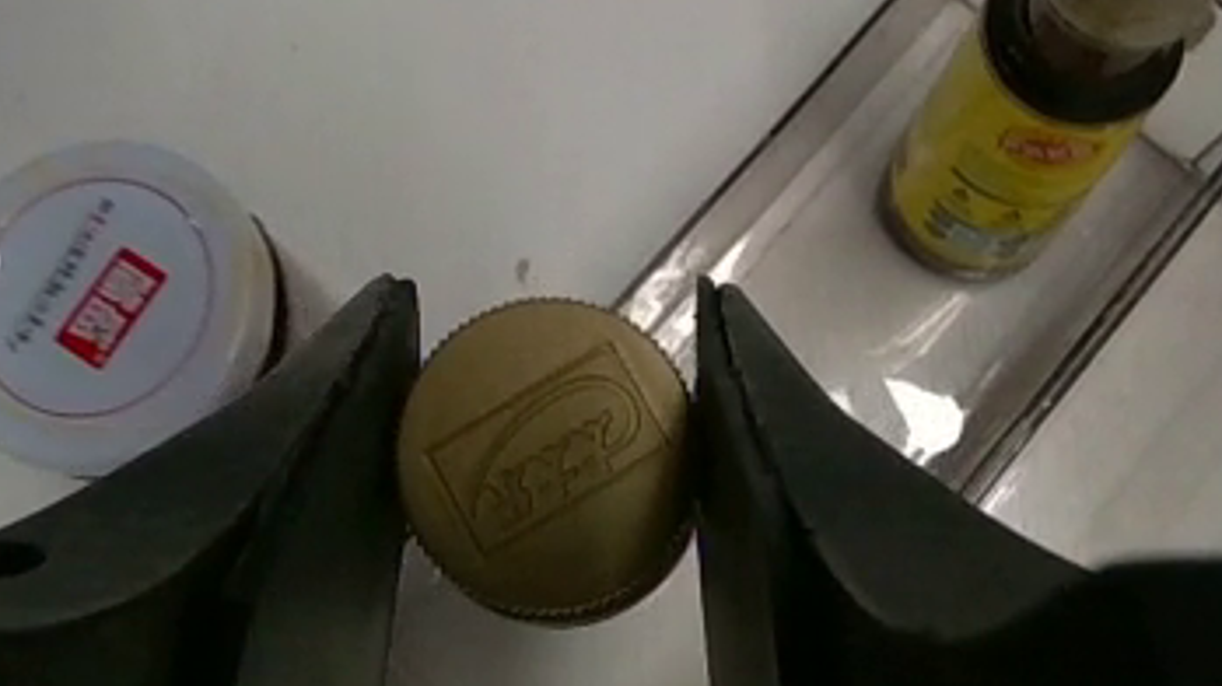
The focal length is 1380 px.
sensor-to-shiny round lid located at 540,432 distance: 0.12 meters
